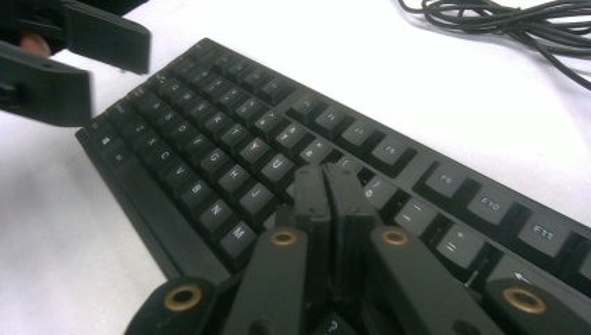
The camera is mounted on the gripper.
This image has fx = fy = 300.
Give the depth of the surface at column 548, row 21 relative to the camera.
191 mm

Distance of the surface at column 346, row 150 from camera < 300 mm? (yes/no)
yes

Tell me the distance between the surface at column 275, row 134 and the surface at column 218, row 36.
171 mm

is the surface at column 275, row 134 further away than 110 mm from cam
(yes/no)
yes

